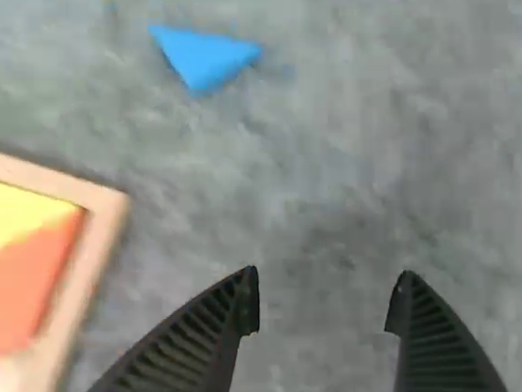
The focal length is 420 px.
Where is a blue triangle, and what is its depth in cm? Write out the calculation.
Location: (206, 55)
Edges: (196, 94), (206, 33)
Span in pixels = √((206 - 196)² + (94 - 33)²) = 62 px
Real span ≈ 2.6 cm
Distance from the camera = focal length × real span / span in pixels = 420 × 2.6 / 62 = 17.6 cm
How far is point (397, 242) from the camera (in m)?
0.173
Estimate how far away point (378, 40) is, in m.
0.182
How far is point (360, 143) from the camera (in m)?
0.177
